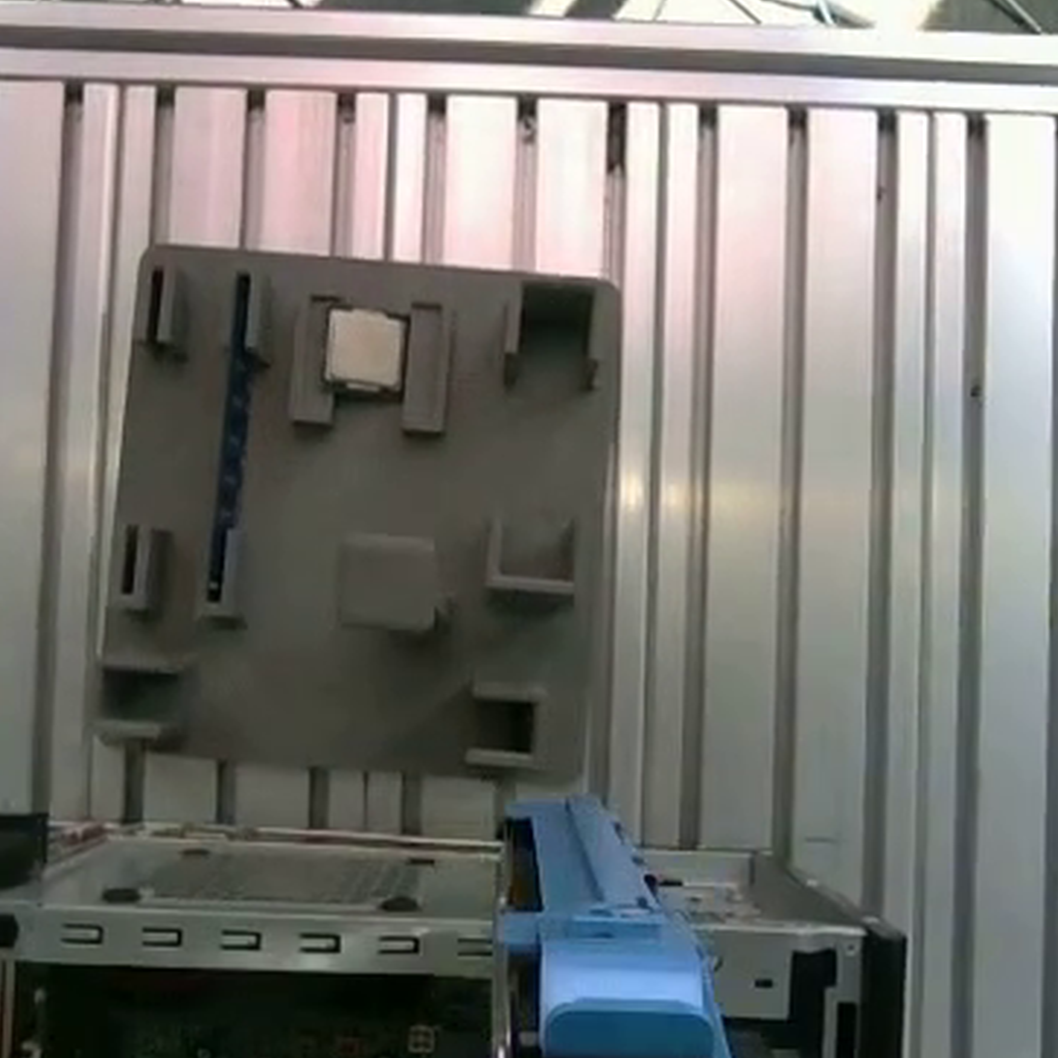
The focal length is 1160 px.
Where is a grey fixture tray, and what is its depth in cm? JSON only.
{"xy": [357, 578], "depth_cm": 35.3}
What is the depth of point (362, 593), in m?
0.353
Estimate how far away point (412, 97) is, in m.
0.508
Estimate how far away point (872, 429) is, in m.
0.508
